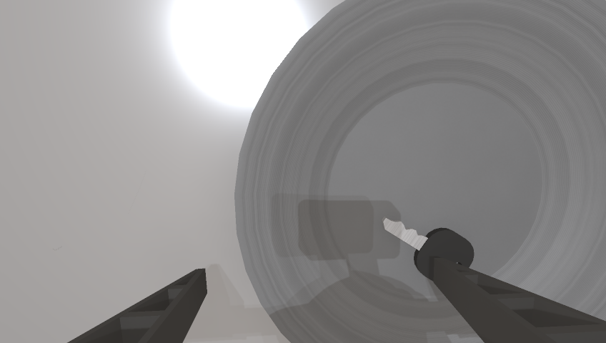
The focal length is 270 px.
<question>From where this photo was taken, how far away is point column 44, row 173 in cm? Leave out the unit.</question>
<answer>12.8</answer>
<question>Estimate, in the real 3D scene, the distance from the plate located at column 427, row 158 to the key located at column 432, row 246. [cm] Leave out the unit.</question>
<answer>4.3</answer>
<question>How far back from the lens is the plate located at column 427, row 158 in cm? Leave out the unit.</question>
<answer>13.0</answer>
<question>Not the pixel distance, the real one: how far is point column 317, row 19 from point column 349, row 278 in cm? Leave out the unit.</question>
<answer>12.5</answer>
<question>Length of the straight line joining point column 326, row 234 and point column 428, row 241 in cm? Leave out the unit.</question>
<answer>5.1</answer>
